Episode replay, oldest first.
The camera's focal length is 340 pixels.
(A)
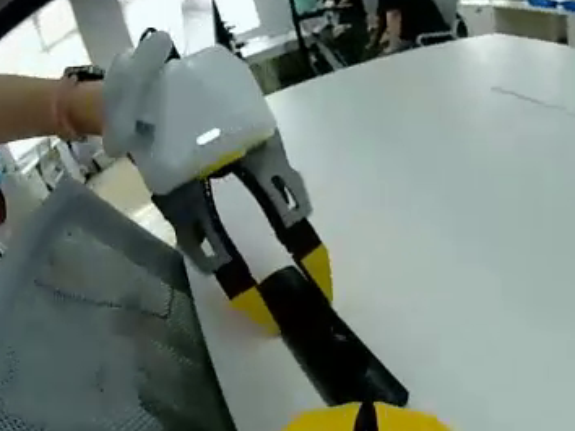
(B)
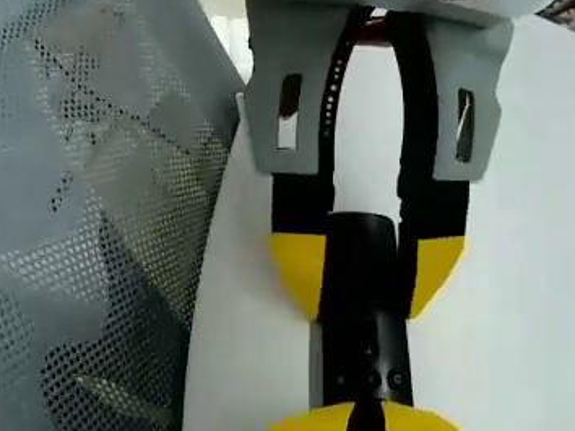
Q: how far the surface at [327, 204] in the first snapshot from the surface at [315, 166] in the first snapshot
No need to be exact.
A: 9 centimeters
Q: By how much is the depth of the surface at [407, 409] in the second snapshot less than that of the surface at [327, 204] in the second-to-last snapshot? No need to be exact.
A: 27 centimeters
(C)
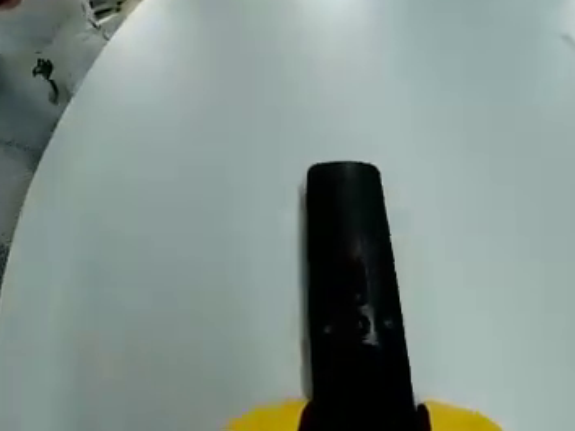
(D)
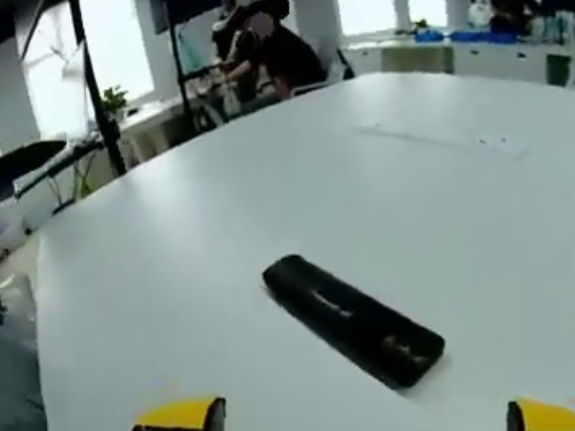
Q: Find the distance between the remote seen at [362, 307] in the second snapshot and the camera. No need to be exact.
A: 15 centimeters
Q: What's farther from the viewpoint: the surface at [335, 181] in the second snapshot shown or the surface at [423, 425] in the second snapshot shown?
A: The surface at [335, 181] in the second snapshot shown
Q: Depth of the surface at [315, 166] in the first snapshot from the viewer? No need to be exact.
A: 45 centimeters
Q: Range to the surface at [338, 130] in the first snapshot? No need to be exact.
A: 52 centimeters
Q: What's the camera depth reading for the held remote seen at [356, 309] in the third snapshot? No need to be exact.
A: 12 centimeters
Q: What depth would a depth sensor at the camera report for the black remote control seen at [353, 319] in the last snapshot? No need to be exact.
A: 20 centimeters
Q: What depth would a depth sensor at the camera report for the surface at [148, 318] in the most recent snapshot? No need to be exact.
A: 29 centimeters
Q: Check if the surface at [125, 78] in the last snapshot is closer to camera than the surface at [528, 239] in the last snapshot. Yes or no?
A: No
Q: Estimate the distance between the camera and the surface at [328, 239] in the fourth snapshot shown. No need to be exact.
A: 31 centimeters
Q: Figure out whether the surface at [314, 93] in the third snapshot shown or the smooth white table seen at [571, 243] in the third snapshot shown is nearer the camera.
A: The smooth white table seen at [571, 243] in the third snapshot shown
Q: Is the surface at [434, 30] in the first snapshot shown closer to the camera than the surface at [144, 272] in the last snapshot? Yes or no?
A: No
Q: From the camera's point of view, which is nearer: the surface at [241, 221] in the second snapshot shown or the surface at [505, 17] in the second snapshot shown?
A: The surface at [505, 17] in the second snapshot shown
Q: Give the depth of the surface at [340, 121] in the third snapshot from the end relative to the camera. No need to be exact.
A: 24 centimeters
